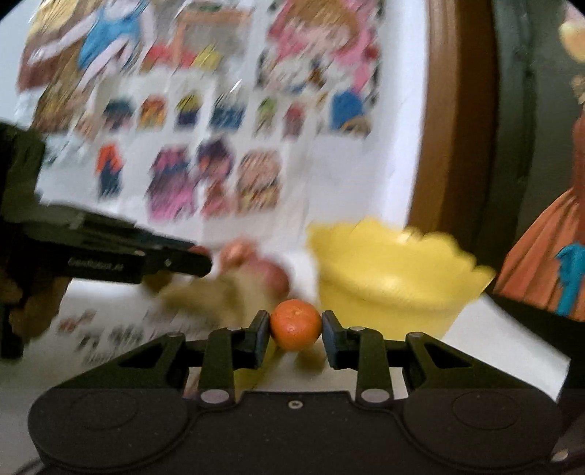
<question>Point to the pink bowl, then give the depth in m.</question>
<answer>Not in the image.</answer>
